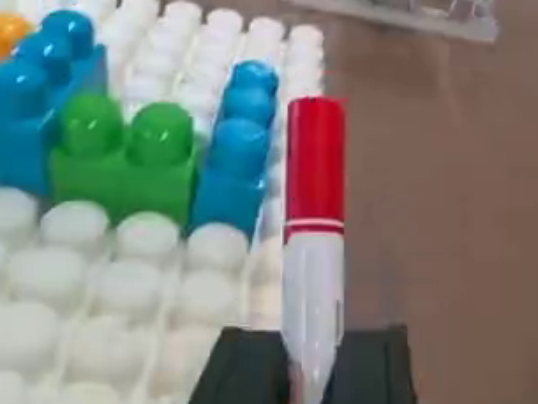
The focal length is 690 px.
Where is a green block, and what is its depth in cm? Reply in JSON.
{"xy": [122, 166], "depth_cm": 30.3}
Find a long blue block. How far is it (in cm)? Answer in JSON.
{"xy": [59, 64], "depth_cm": 31.9}
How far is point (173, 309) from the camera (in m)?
0.27
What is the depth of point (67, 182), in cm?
30.6
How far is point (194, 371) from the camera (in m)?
0.25
